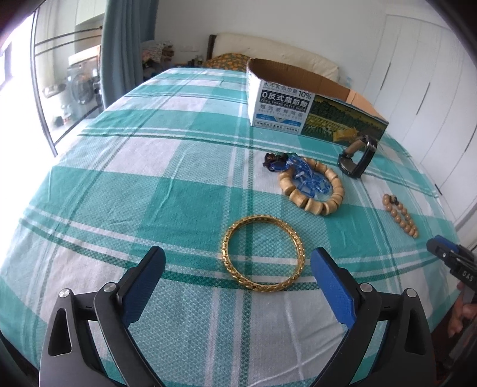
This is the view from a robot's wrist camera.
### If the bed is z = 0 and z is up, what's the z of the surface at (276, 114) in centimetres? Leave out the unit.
2.7

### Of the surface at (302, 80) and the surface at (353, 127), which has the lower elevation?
surface at (353, 127)

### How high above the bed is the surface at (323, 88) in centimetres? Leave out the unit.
6.2

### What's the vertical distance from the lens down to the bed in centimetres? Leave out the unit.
13.1

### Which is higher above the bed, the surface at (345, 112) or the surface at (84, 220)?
surface at (345, 112)

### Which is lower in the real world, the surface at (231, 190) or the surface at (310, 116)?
surface at (231, 190)

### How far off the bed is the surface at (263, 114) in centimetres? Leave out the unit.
2.2

